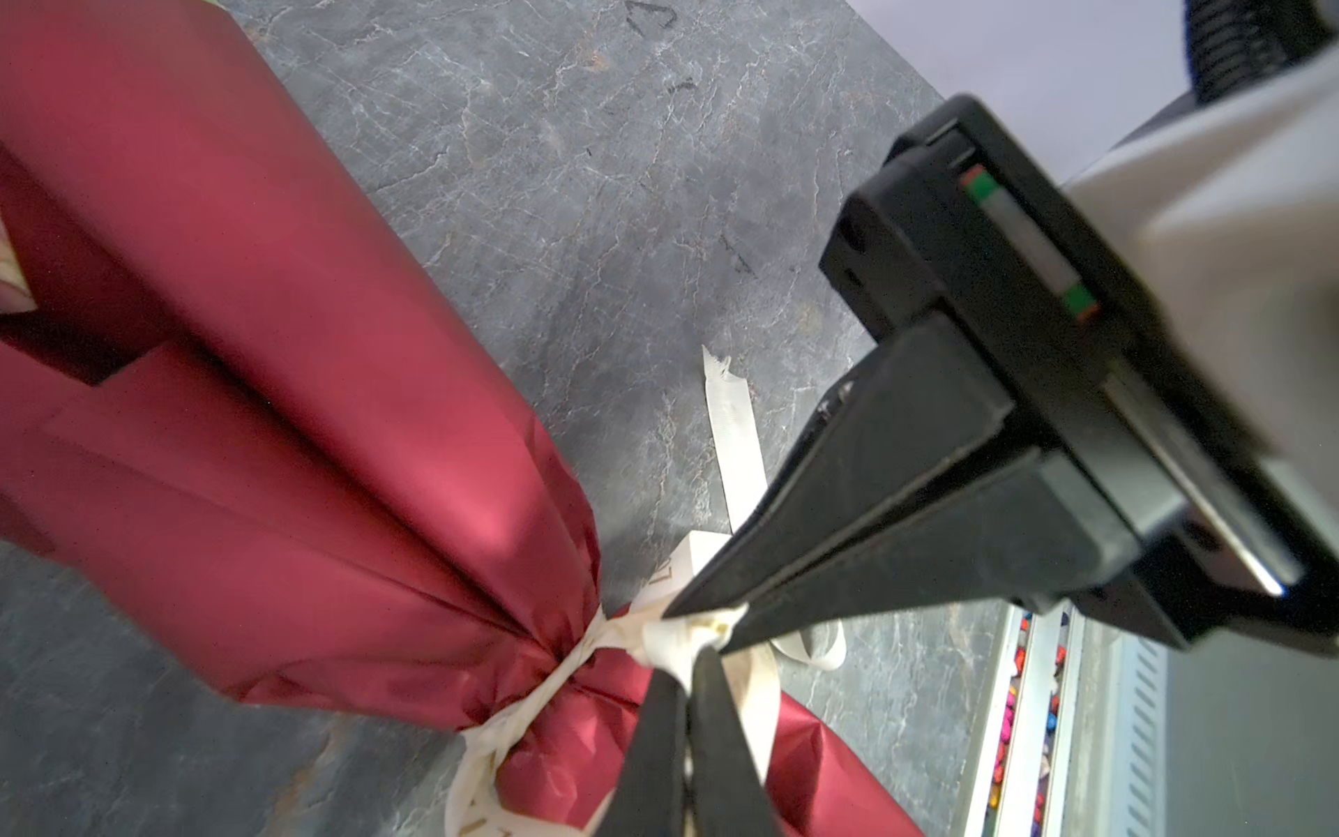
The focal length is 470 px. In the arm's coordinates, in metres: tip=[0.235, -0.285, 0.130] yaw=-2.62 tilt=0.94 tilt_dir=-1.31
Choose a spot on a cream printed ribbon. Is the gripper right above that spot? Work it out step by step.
Cream printed ribbon: at (653, 637)
Spot straight below the gripper: (608, 669)
Error right in the image ≈ -0.006 m, ignoring height (the point only appears right of the landing spot because of the viewpoint)
Error up in the image ≈ 0.008 m
Image right, in the arm's axes = (cos(yaw), sin(yaw)) = (cos(-2.62), sin(-2.62)) = (-0.867, -0.498)
Image up, in the arm's axes = (-sin(yaw), cos(yaw)) = (0.498, -0.867)
Move = error right × image right + error up × image up = -0.006 × (-0.867, -0.498) + 0.008 × (0.498, -0.867) = (0.009, -0.004) m
Target = tip + move = (0.235, -0.285) + (0.009, -0.004) = (0.244, -0.289) m
Length of the move = √(0.009² + (-0.004)²) = 0.010 m
Lined up (within 0.02 m)? 0.010 < 0.02, so yes
